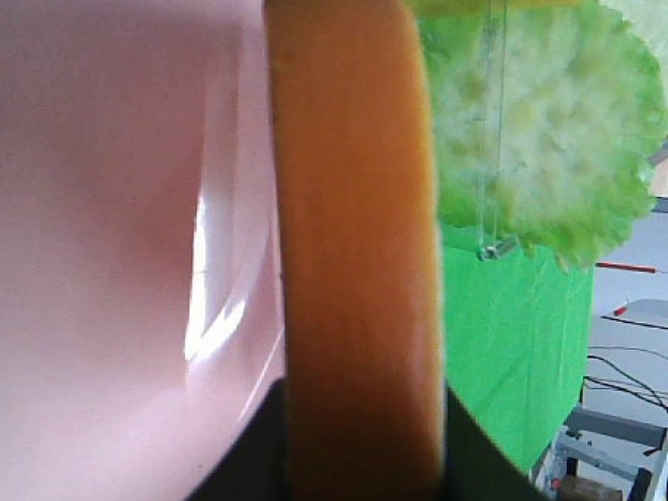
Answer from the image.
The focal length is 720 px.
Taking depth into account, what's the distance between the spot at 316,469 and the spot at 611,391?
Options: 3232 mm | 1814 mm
3232 mm
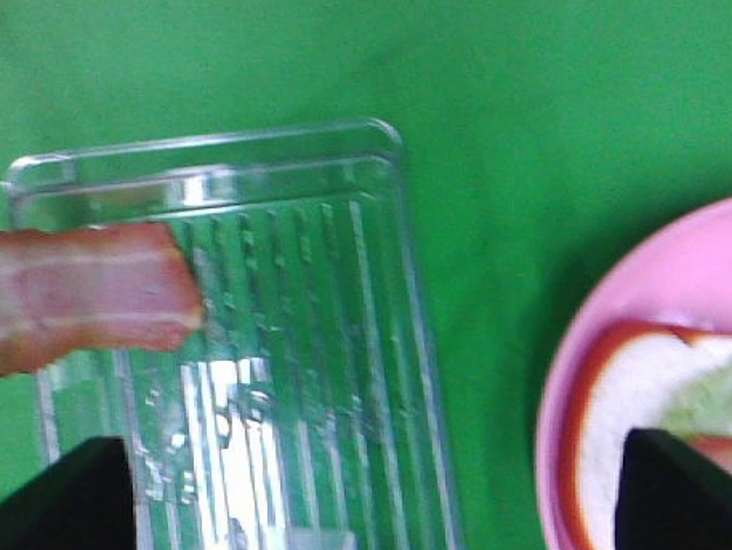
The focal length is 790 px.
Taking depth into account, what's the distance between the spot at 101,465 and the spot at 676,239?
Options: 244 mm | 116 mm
244 mm
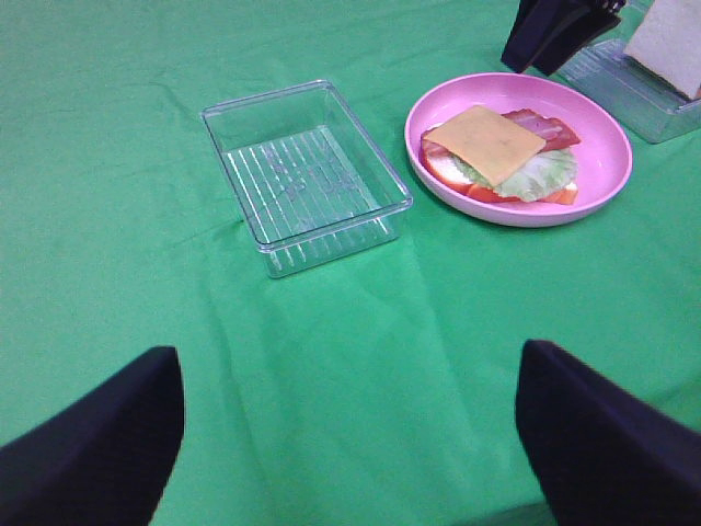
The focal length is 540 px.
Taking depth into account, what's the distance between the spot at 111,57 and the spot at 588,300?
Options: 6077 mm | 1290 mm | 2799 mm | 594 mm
594 mm
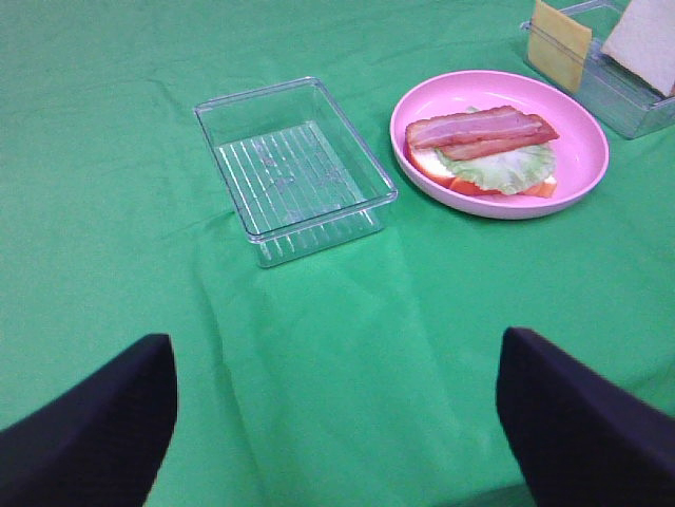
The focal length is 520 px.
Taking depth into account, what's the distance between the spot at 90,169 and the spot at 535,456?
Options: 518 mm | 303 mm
518 mm
